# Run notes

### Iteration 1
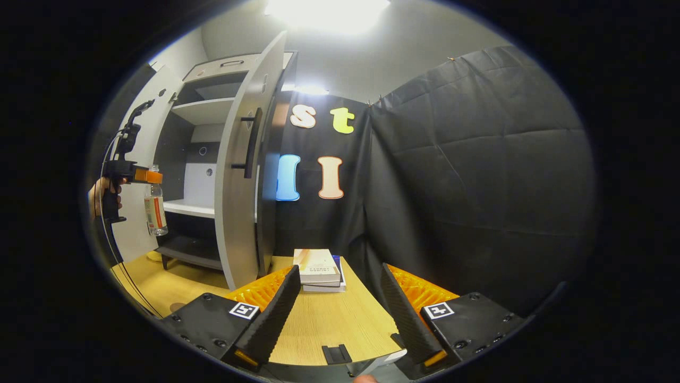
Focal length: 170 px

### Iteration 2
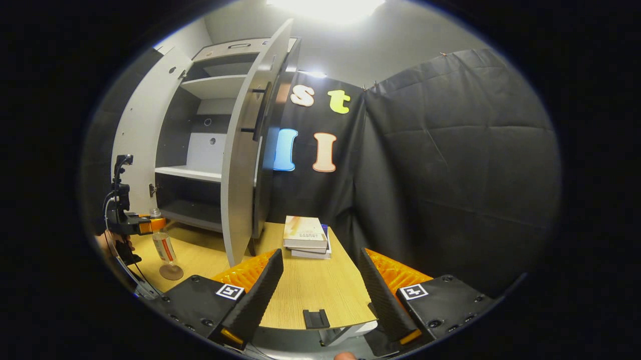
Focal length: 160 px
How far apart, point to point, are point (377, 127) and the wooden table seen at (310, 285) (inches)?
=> Approximately 43.9 inches
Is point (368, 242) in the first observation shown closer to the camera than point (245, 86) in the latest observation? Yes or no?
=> No
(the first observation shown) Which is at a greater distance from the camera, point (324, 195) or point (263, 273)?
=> Point (324, 195)
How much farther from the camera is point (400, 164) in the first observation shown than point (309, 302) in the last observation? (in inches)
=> 22.9 inches
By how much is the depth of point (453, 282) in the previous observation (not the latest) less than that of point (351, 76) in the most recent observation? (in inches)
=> 26.0 inches
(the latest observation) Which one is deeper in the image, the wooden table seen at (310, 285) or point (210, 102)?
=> Point (210, 102)
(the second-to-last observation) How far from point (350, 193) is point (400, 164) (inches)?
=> Approximately 16.3 inches
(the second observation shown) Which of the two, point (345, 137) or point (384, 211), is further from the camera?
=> Point (345, 137)
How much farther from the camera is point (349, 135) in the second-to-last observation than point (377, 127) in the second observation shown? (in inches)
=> 6.2 inches
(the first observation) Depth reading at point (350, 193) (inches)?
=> Approximately 45.3 inches
